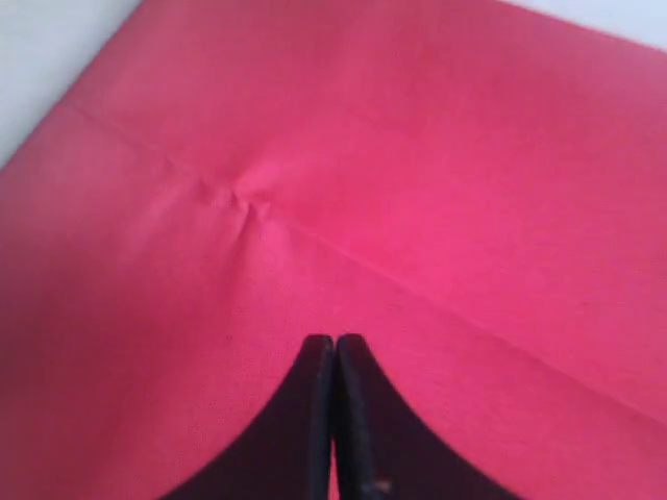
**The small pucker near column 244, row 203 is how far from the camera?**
22.3 centimeters

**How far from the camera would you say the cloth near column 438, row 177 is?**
21.9 centimeters

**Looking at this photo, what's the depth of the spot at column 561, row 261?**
20.2 centimeters

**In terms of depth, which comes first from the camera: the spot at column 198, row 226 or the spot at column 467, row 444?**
the spot at column 467, row 444

